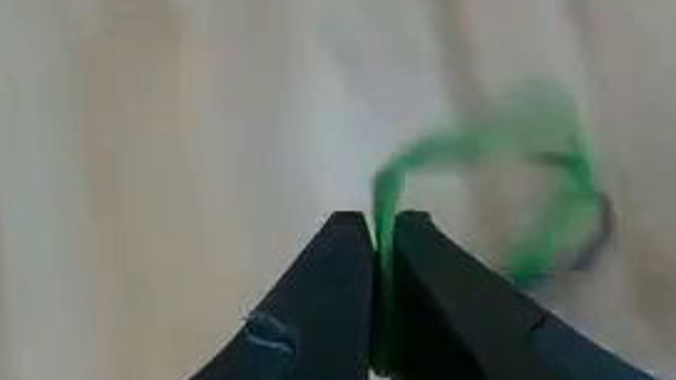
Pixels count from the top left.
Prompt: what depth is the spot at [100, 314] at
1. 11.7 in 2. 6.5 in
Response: 1

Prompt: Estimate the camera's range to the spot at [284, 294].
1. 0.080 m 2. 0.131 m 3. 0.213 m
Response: 1

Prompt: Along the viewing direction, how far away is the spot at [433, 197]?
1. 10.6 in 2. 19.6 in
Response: 1

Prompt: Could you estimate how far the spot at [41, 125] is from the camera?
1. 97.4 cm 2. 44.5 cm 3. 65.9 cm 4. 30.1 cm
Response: 4

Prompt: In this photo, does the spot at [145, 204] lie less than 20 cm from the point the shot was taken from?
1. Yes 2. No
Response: 2

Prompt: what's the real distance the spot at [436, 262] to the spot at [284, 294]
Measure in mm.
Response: 18 mm

